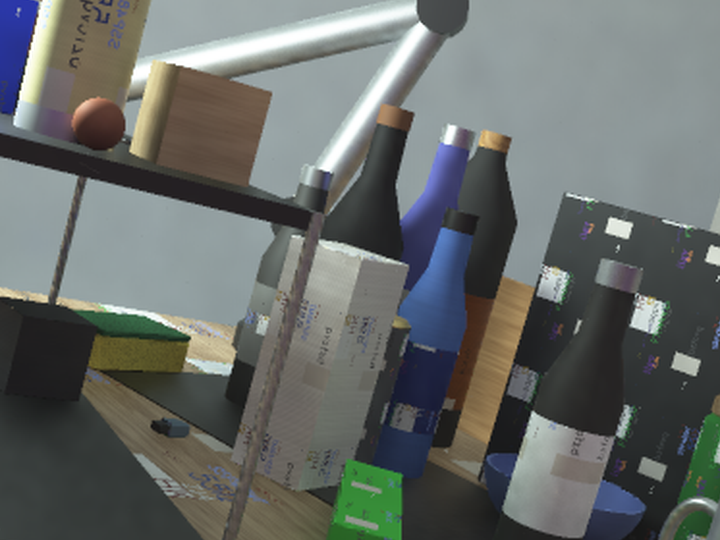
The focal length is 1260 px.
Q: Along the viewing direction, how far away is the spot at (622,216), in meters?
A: around 1.088 m
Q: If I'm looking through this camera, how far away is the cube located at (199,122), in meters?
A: around 0.734 m
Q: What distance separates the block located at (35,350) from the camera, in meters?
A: around 0.955 m
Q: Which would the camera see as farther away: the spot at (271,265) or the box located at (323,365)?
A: the spot at (271,265)
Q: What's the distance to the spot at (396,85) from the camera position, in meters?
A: around 1.419 m
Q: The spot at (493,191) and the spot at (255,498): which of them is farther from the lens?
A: the spot at (493,191)
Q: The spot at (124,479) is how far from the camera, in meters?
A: around 0.823 m
